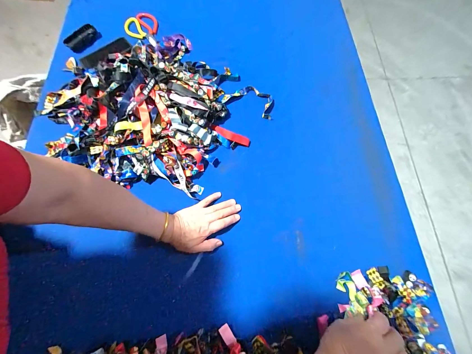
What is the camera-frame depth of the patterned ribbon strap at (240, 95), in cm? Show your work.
Edges: (218, 99), (271, 118)
Physical size parallel to the image plane ≈ 16.7 cm
Apparent size = √((271 - 218)² + (118 - 99)²) = 56 px
Focal length ≈ 220 px
Distance = focal length × physical size / apparent size = 220 × 16.7 / 56 = 65.6 cm
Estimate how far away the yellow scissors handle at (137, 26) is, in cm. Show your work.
Edges: (128, 18), (141, 39)
Physical size parallel to the image plane ≈ 8.7 cm
Apparent size = √((141 - 128)² + (39 - 18)²) = 25 px
Distance = focal length × physical size / apparent size = 220 × 8.7 / 25 = 76.6 cm
